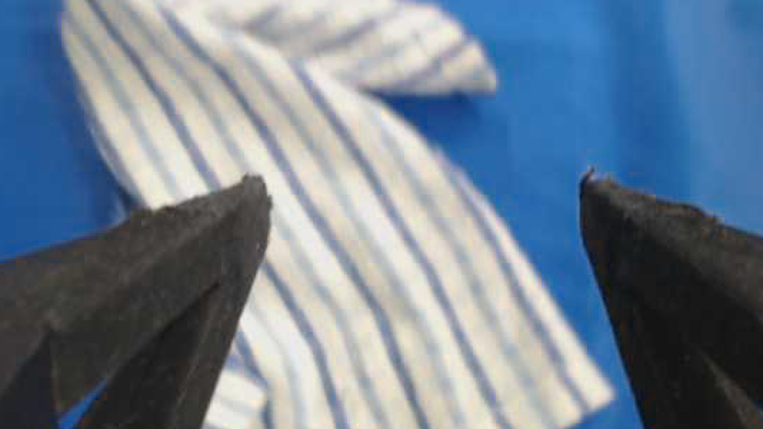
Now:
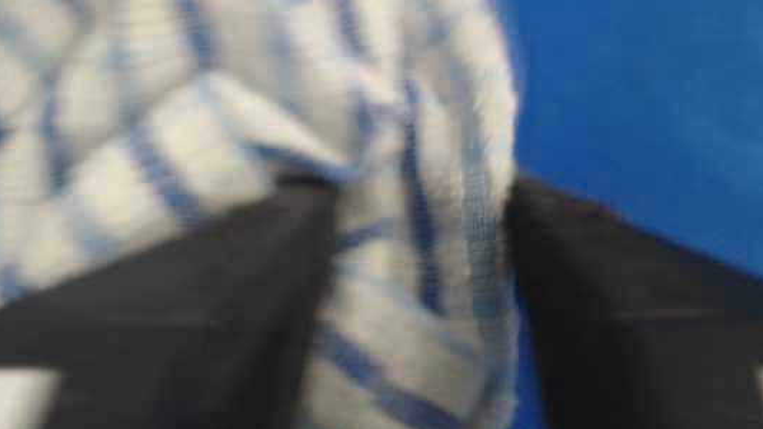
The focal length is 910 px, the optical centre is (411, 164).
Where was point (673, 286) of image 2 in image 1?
on the gripper
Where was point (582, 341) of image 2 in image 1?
on the gripper
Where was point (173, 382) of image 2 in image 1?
on the gripper
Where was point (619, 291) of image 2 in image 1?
on the gripper
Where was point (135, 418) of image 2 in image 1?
on the gripper
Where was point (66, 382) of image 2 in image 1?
on the gripper
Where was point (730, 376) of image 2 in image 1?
on the gripper
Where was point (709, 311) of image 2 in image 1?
on the gripper
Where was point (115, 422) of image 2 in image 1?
on the gripper
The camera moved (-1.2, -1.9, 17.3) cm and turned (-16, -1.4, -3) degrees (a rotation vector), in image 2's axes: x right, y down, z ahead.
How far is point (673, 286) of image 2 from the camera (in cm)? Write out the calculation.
In image 1: it moves with the camera, so can't triangulate
Depth ≈ 10.2 cm
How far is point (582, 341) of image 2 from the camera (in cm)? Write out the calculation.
In image 1: it moves with the camera, so can't triangulate
Depth ≈ 11.1 cm
